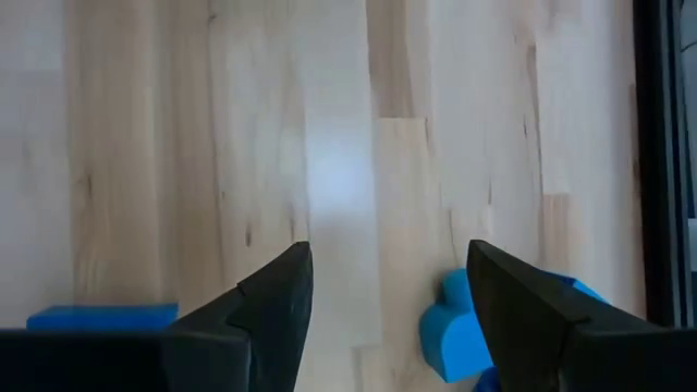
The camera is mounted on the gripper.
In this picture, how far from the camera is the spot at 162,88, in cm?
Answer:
20.0 cm, roughly.
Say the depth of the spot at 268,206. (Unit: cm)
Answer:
It's about 21.3 cm away.
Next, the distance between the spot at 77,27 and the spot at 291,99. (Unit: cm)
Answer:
The distance is about 11.9 cm.
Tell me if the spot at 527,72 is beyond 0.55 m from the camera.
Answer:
No
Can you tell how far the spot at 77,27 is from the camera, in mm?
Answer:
Roughly 191 mm from the viewpoint.
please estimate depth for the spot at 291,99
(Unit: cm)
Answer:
Roughly 21.7 cm from the viewpoint.
